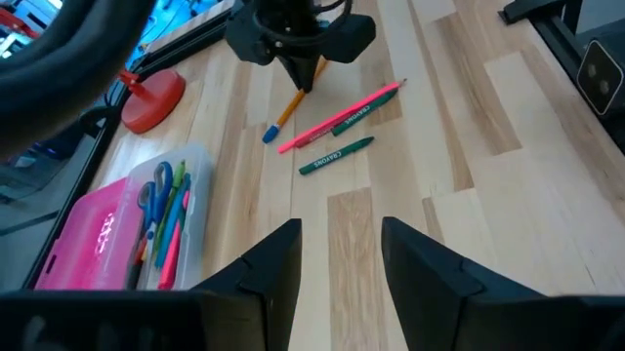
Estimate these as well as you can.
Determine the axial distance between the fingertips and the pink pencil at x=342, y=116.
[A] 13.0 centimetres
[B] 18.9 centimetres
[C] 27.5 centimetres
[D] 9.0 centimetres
C
